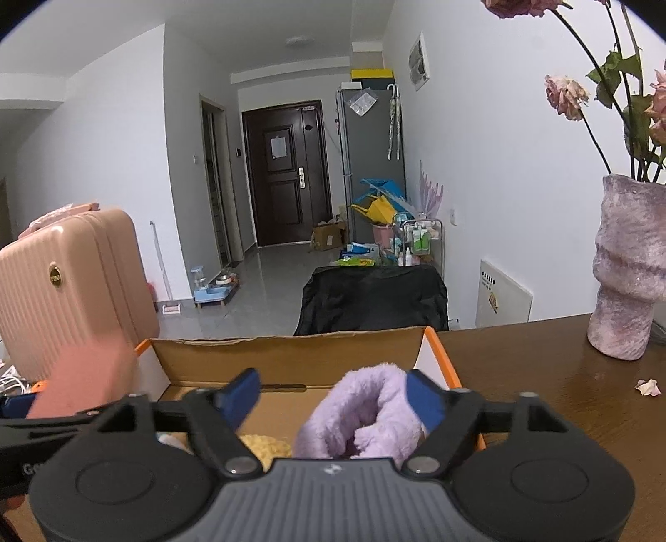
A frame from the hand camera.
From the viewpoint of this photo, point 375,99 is 230 cm away.
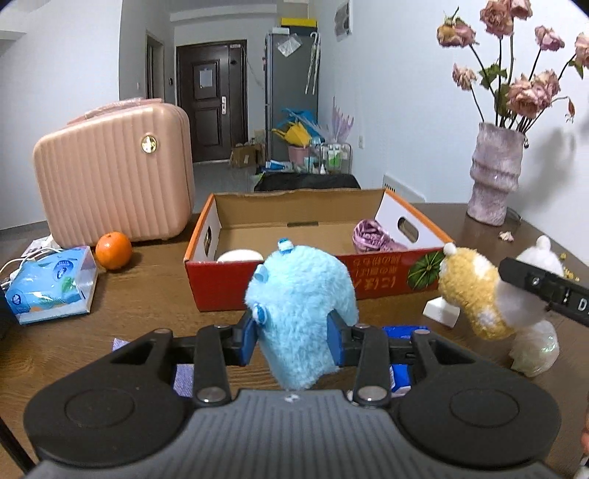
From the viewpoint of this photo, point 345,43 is 172 cm away.
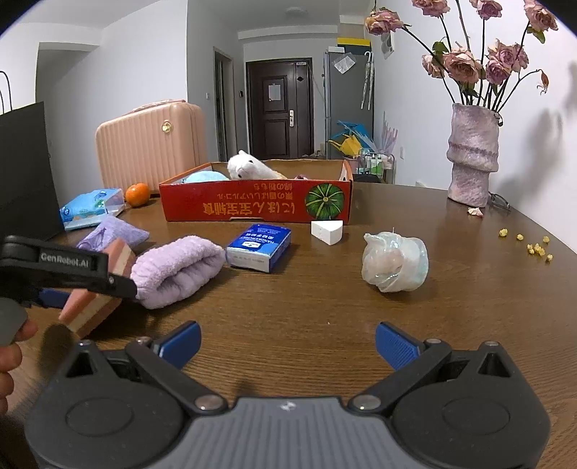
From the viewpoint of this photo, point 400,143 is 174 cm away.
